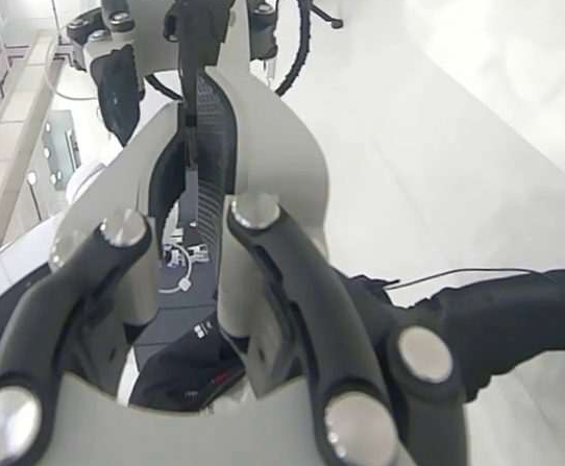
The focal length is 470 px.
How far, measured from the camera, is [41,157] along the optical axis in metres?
6.053

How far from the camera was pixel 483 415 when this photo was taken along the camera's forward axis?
1.726 meters

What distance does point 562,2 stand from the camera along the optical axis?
0.291 meters

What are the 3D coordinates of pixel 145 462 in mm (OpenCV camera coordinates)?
(-18, 28, 66)

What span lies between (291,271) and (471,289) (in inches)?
33.52

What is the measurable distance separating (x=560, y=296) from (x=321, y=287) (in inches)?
35.68

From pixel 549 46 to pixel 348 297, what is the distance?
29.8 centimetres

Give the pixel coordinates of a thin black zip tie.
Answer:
[192,135]

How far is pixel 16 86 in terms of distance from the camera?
6.181 meters

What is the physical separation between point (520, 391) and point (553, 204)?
1.718 ft

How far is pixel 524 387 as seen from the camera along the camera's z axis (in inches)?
59.70

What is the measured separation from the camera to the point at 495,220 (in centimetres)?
155.3

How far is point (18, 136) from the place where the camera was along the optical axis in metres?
5.730

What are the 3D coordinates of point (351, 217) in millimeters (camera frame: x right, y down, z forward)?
(338, -115, 2625)

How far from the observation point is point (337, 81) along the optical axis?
2533 mm
